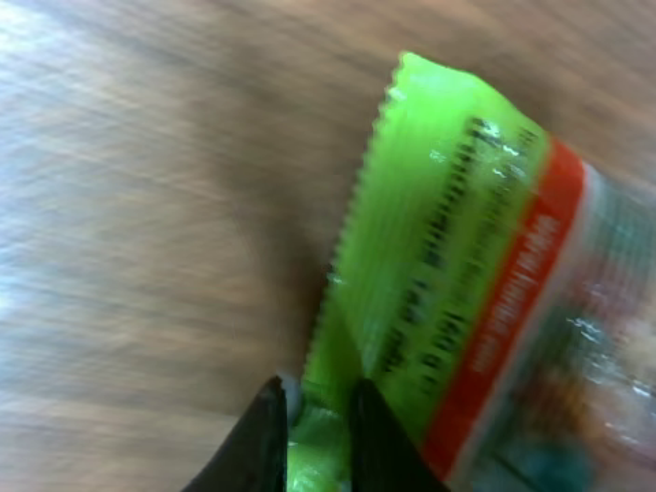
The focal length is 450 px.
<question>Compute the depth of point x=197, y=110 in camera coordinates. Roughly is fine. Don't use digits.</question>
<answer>three inches</answer>
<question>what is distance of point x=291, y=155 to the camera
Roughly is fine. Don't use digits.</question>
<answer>three inches</answer>
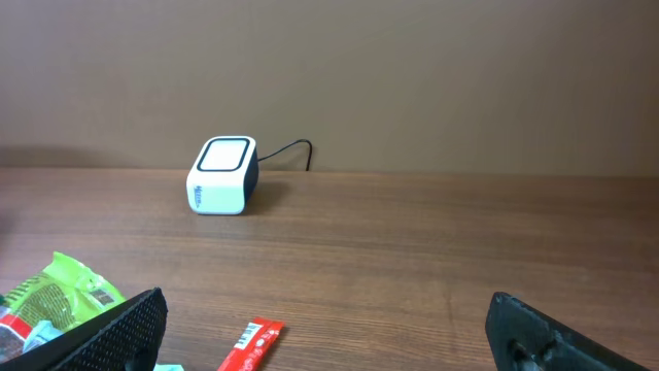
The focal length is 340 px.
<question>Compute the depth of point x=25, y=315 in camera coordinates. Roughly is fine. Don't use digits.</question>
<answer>twelve inches</answer>
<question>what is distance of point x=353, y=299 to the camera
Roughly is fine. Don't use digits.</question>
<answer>fourteen inches</answer>
